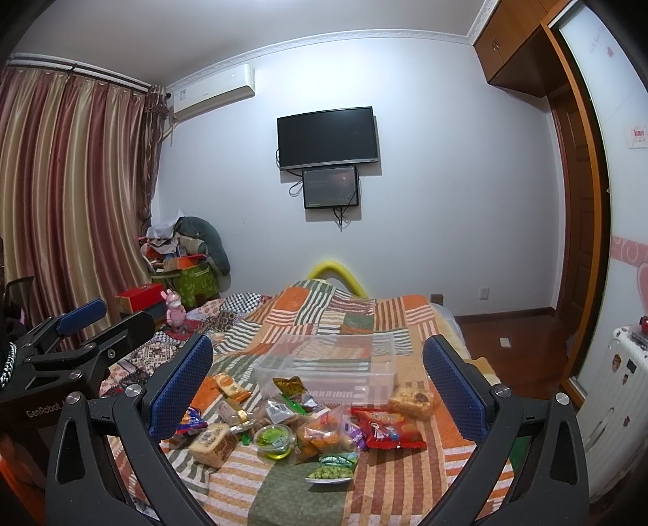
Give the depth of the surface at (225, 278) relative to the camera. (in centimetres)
213 cm
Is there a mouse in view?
no
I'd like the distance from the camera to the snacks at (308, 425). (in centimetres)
30 cm
